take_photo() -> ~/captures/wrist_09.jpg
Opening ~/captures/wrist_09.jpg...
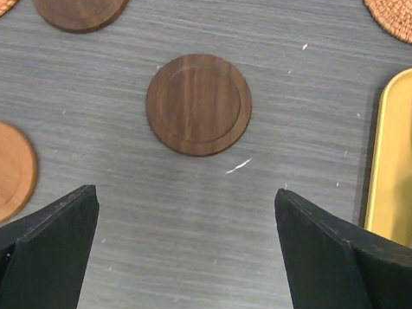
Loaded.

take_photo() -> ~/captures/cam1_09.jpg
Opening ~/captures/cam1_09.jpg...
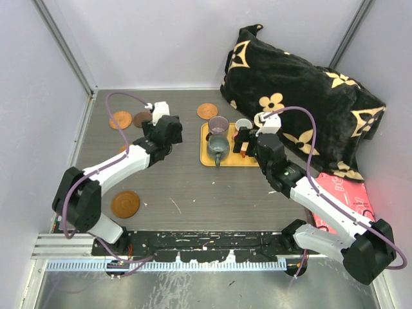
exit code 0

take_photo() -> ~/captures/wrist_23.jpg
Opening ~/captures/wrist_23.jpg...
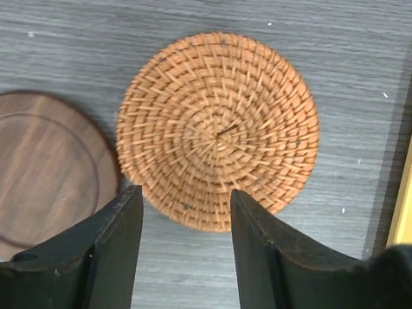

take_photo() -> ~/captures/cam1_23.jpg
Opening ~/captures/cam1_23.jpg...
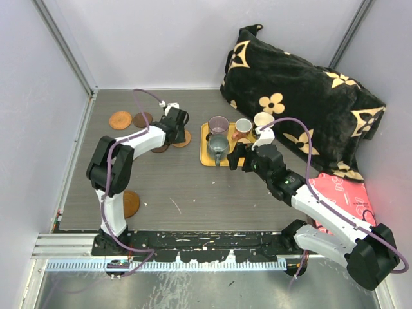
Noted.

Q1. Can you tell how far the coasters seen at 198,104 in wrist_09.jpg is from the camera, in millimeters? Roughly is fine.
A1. 287 millimeters

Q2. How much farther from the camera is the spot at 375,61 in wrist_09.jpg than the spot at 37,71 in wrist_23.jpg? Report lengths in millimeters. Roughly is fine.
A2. 143 millimeters

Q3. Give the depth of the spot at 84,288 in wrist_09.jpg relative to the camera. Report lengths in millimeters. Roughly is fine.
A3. 266 millimeters

